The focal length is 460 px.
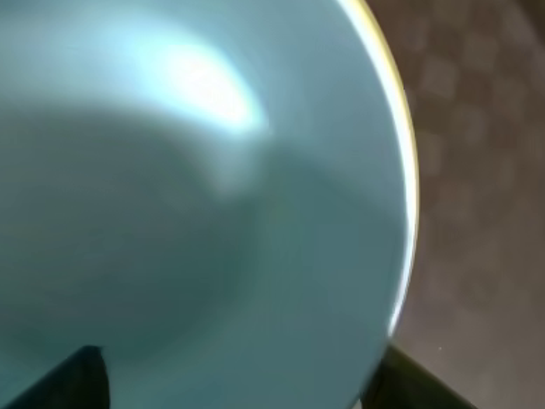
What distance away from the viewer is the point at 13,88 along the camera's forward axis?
0.111 meters

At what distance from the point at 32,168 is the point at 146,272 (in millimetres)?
40

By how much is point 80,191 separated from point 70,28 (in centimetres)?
4.1

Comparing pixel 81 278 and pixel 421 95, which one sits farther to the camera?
pixel 421 95

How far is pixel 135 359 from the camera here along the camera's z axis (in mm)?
113

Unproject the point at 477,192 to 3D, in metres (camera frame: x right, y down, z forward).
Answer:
(0.064, -0.004, 0.150)

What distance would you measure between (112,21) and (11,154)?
4.3 centimetres

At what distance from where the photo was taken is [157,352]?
0.113 m

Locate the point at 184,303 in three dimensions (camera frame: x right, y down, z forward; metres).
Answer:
(-0.023, 0.026, 0.117)

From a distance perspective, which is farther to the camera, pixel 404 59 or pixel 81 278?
pixel 404 59

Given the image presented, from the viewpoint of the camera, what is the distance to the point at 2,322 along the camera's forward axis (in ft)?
0.360

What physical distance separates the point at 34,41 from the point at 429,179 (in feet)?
0.391

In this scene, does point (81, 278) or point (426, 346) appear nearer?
point (81, 278)

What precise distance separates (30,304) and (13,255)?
0.53 inches

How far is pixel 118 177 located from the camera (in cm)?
11.7

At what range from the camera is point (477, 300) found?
14.7cm

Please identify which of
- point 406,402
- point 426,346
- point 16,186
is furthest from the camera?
point 426,346

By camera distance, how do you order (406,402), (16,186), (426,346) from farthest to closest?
(426,346), (16,186), (406,402)

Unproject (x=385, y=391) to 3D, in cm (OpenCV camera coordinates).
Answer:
(2.0, 3.3, 8.2)

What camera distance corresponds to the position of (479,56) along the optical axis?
0.154m

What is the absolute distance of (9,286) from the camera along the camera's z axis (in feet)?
0.364

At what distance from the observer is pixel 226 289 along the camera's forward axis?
4.60 inches

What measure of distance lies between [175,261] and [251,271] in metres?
0.021
